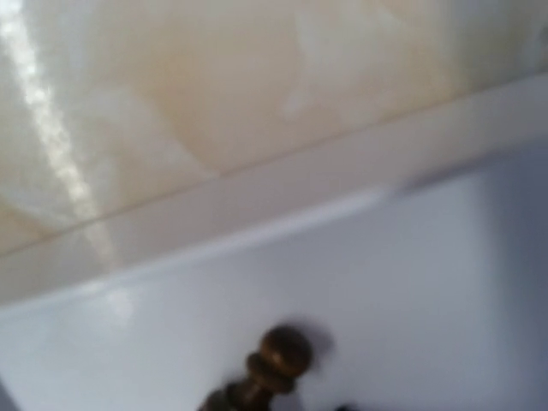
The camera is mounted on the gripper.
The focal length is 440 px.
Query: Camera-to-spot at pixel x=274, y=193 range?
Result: ~78 mm
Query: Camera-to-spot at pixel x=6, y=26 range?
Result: ~70 mm
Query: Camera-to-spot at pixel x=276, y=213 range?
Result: ~79 mm
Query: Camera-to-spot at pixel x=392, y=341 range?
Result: ~86 mm
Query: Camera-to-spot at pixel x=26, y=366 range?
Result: ~90 mm
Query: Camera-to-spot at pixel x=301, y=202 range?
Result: ~78 mm
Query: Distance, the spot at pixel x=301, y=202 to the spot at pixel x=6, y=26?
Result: ~64 mm
